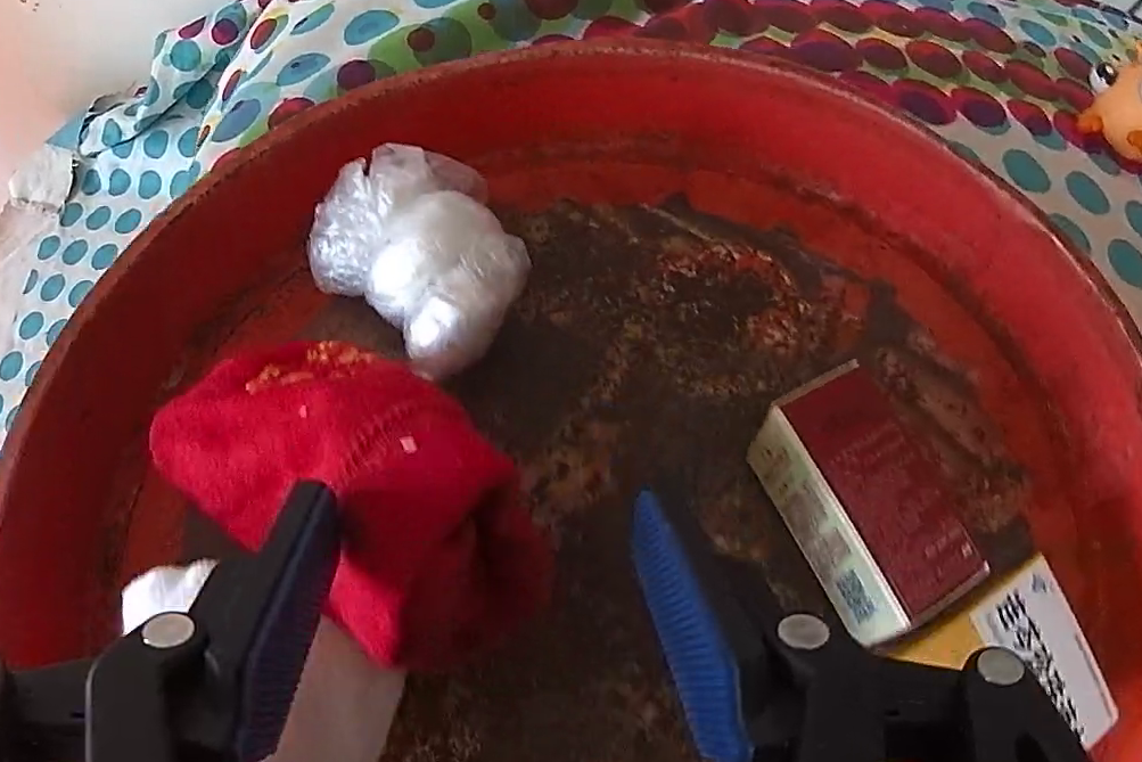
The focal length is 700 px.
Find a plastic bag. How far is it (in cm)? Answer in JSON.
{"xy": [422, 251], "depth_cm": 17.8}
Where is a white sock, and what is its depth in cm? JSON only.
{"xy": [314, 752], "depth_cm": 11.4}
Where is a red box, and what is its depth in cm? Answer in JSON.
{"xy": [872, 501], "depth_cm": 13.2}
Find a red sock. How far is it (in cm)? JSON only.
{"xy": [348, 467], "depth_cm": 12.1}
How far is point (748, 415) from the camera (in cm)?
17.8
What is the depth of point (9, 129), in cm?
58.3
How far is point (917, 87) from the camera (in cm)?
25.0
